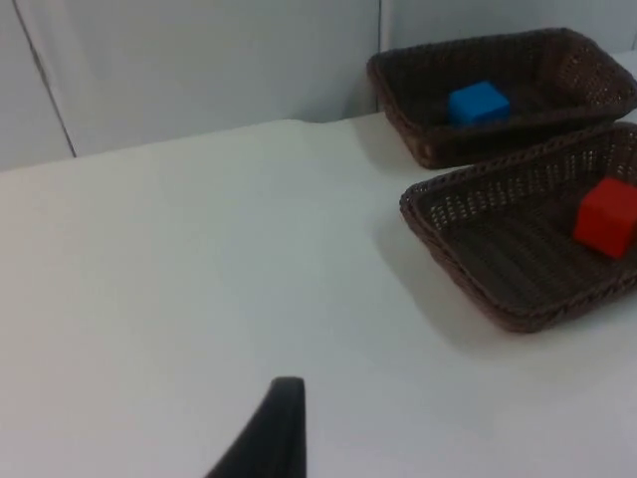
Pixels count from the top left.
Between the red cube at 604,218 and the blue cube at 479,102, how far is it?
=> Around 20.4 centimetres.
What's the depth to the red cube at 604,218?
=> Around 56.1 centimetres.
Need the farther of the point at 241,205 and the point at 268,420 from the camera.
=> The point at 241,205.
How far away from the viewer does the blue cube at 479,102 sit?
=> Around 68.8 centimetres.
